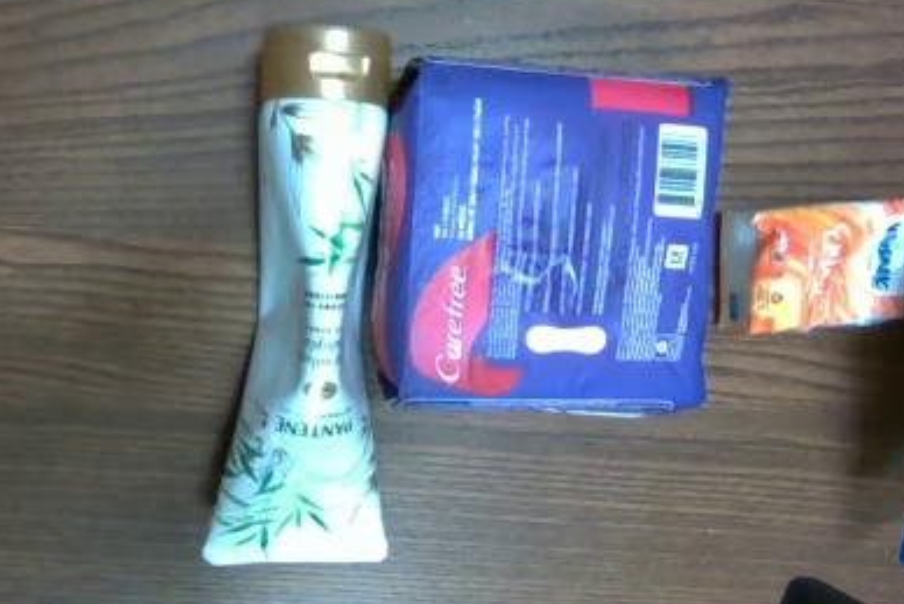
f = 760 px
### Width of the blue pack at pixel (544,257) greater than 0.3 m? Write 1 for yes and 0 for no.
0

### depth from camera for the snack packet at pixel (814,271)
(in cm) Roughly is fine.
31 cm

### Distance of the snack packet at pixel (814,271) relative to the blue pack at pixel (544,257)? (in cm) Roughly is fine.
13 cm

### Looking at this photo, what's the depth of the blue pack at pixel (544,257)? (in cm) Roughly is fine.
27 cm

